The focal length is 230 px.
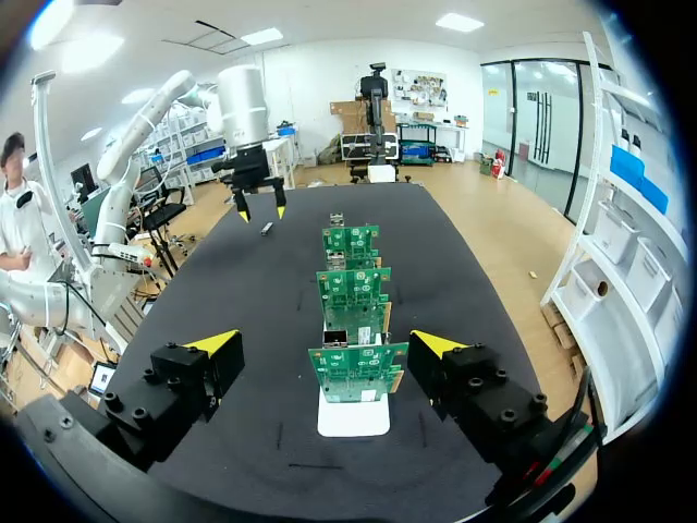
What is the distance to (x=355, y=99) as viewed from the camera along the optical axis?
3.03m

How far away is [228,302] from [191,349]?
34.6 centimetres

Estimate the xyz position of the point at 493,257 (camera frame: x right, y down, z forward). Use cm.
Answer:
(123.1, 2.8, 146.9)

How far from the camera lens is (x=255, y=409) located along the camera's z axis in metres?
0.22

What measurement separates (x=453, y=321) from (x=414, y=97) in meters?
4.07

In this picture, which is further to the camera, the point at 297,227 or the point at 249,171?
the point at 297,227

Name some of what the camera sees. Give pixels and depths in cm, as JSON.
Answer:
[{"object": "boards", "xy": [355, 371], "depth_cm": 15.4}]

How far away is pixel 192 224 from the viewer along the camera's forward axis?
8.334ft

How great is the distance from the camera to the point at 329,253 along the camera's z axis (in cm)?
27.7

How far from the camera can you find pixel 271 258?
0.48 meters

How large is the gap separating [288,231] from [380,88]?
1.90 m

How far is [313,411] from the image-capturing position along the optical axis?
0.22m

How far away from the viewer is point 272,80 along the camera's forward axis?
2.85m

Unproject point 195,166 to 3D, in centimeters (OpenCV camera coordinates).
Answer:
(-288.8, -183.0, 390.3)

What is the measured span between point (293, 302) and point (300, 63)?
154.30 inches

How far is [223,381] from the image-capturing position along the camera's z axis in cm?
7.7

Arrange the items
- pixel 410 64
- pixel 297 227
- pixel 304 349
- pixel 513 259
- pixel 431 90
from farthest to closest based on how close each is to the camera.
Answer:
1. pixel 431 90
2. pixel 410 64
3. pixel 513 259
4. pixel 297 227
5. pixel 304 349

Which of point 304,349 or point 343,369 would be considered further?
point 304,349
